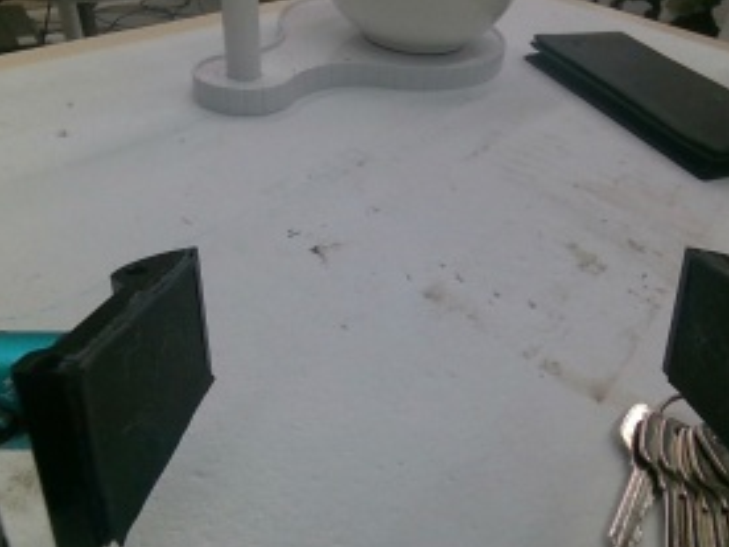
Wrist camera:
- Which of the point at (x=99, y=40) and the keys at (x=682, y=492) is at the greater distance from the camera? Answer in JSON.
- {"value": "point at (x=99, y=40)"}
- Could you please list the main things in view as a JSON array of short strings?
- ["white tabletop", "bunch of keys", "dark flat folded object", "white curved base", "white upright post", "rounded white object", "teal object", "black gripper fingers"]
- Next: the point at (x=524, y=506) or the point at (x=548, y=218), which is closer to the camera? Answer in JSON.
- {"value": "point at (x=524, y=506)"}
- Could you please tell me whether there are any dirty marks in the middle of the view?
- Yes, there are brownish and dark smudges there.
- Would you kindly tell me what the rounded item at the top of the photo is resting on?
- On a white, curved base
